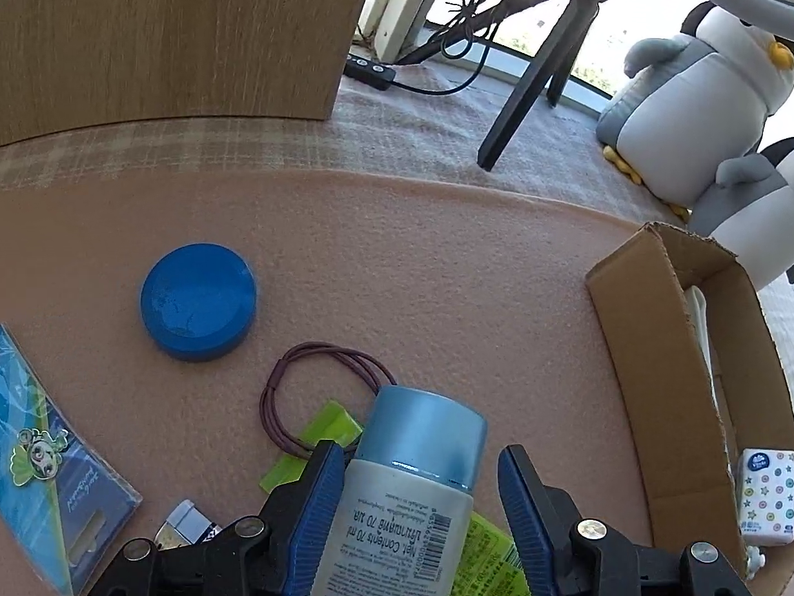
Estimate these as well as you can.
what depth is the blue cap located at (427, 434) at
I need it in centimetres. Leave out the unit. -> 12.5
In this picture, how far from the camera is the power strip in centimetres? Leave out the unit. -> 24.5
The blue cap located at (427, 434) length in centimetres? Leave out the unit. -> 4.1
